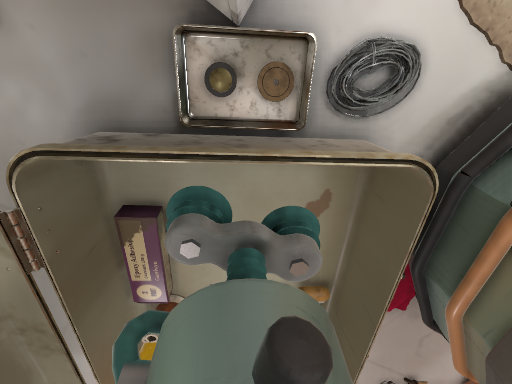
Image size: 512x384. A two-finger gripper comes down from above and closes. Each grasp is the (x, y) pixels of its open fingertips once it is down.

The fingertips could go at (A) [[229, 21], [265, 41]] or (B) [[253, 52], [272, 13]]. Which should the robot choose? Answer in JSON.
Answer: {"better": "B", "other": "finger_hits_object"}

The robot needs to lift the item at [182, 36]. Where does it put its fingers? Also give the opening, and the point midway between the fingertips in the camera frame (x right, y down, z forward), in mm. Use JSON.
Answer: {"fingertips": [[221, 8], [224, 84]], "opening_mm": 79, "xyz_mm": [-40, -172, 306]}

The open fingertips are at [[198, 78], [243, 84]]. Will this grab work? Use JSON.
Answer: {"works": true}

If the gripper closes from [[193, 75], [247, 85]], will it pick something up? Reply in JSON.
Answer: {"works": true}

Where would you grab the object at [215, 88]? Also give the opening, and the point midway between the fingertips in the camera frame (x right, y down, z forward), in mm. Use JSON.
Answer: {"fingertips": [[199, 81], [242, 78]], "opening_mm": 55, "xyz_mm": [-45, -143, 326]}

